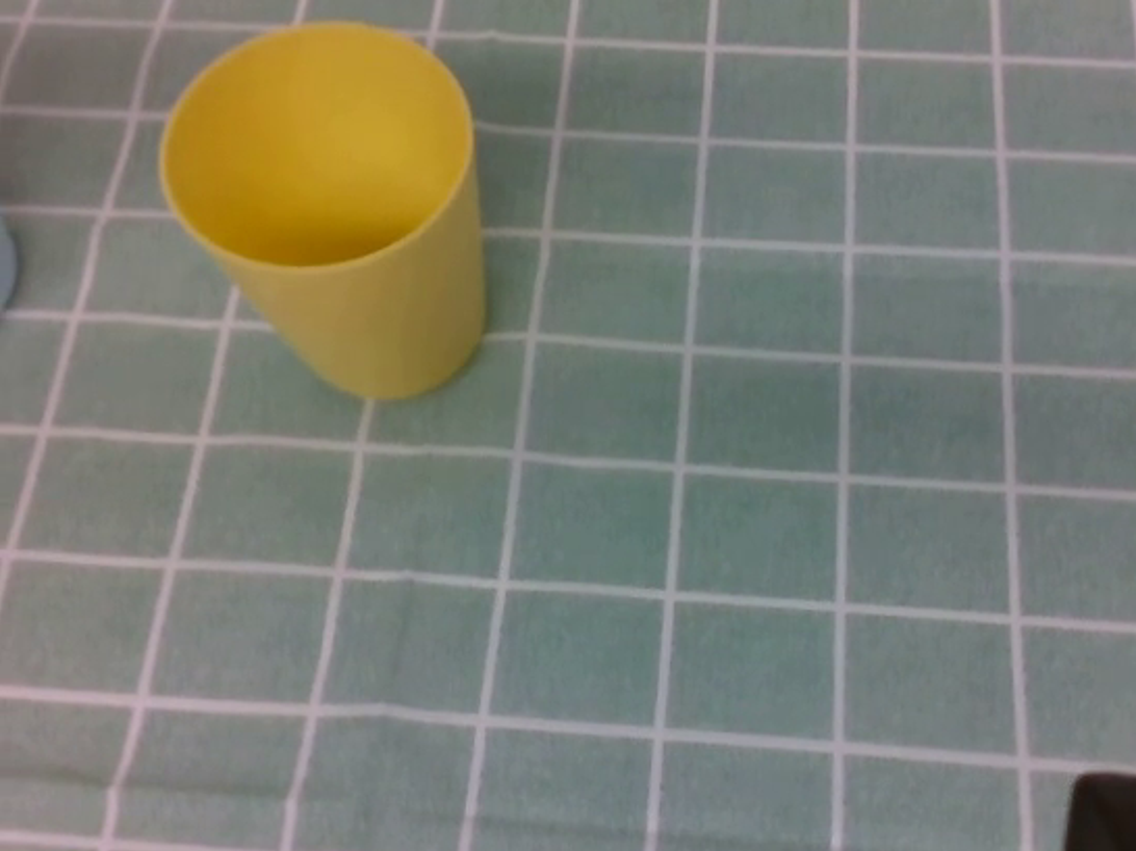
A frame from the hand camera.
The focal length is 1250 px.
Estimate depth: the yellow cup located at 333,198. A rough figure will do.

About 381 millimetres from the camera.

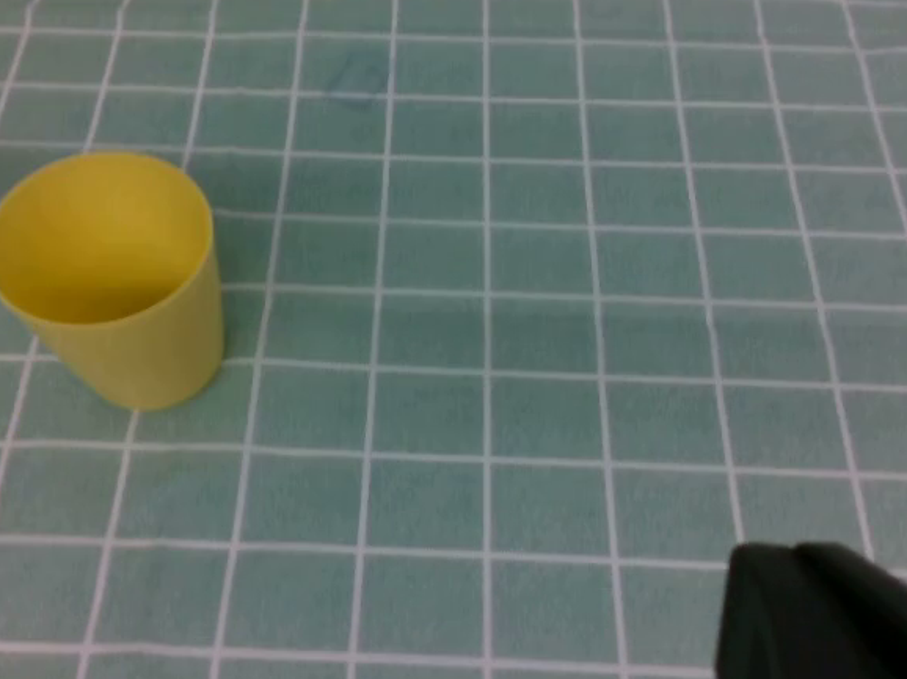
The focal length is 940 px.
Estimate depth: the yellow cup located at 113,283. A rough figure will do.

About 402 millimetres from the camera.

